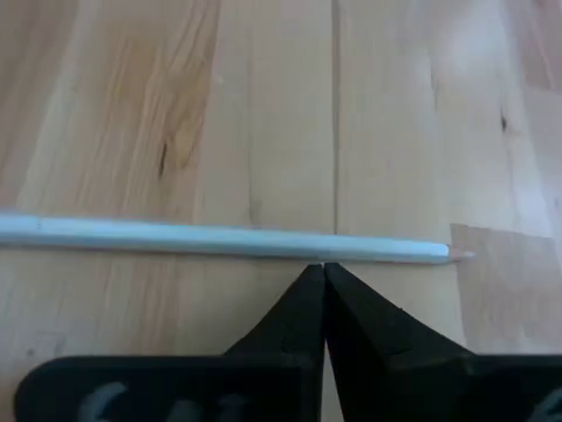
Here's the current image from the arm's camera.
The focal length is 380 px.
the spot at pixel [321, 313] z-depth: 7cm
the spot at pixel [493, 176] z-depth: 14cm
the spot at pixel [437, 155] z-depth: 14cm
the spot at pixel [40, 236] z-depth: 9cm
the spot at pixel [124, 290] z-depth: 10cm
the spot at pixel [430, 273] z-depth: 12cm
